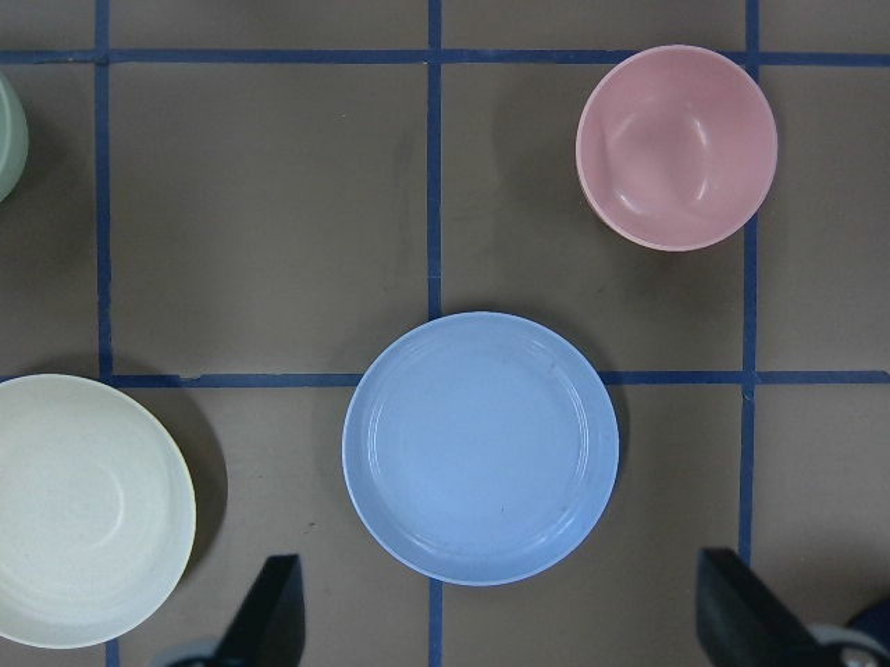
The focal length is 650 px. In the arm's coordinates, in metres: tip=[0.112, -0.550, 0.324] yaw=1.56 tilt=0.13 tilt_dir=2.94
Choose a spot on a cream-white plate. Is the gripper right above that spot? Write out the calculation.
Cream-white plate: at (98, 496)
Spot straight below the gripper: (455, 418)
Error right in the image ≈ -0.267 m
Error up in the image ≈ -0.052 m
Image right, in the arm's axes = (cos(yaw), sin(yaw)) = (cos(1.56), sin(1.56)) = (0.011, 1.000)
Image up, in the arm's axes = (-sin(yaw), cos(yaw)) = (-1.000, 0.011)
Move = error right * image right + error up * image up = -0.267 * (0.011, 1.000) + (-0.052) * (-1.000, 0.011) = (0.049, -0.268) m
Target = tip + move = (0.112, -0.550) + (0.049, -0.268) = (0.161, -0.818) m
Distance to move = sqrt(0.049^2 + (-0.268)^2) = 0.272 m
Lined up (within 0.02 m)? 0.272 >= 0.02, so no
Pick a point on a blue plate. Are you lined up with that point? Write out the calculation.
Blue plate: at (480, 431)
Spot straight below the gripper: (455, 418)
Error right in the image ≈ 0.019 m
Error up in the image ≈ -0.010 m
Image right, in the arm's axes = (cos(yaw), sin(yaw)) = (cos(1.56), sin(1.56)) = (0.011, 1.000)
Image up, in the arm's axes = (-sin(yaw), cos(yaw)) = (-1.000, 0.011)
Move = error right * image right + error up * image up = 0.019 * (0.011, 1.000) + (-0.010) * (-1.000, 0.011) = (0.010, 0.019) m
Target = tip + move = (0.112, -0.550) + (0.010, 0.019) = (0.122, -0.531) m
Distance to move = sqrt(0.010^2 + 0.019^2) = 0.021 m
Lined up (within 0.02 m)? 0.021 >= 0.02, so no
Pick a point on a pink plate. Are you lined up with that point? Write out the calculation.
Pink plate: at (677, 145)
Spot straight below the gripper: (455, 418)
Error right in the image ≈ 0.168 m
Error up in the image ≈ 0.201 m
Image right, in the arm's axes = (cos(yaw), sin(yaw)) = (cos(1.56), sin(1.56)) = (0.011, 1.000)
Image up, in the arm's axes = (-sin(yaw), cos(yaw)) = (-1.000, 0.011)
Move = error right * image right + error up * image up = 0.168 * (0.011, 1.000) + 0.201 * (-1.000, 0.011) = (-0.199, 0.170) m
Target = tip + move = (0.112, -0.550) + (-0.199, 0.170) = (-0.087, -0.380) m
Distance to move = sqrt((-0.199)^2 + 0.170^2) = 0.262 m
Lined up (within 0.02 m)? 0.262 >= 0.02, so no
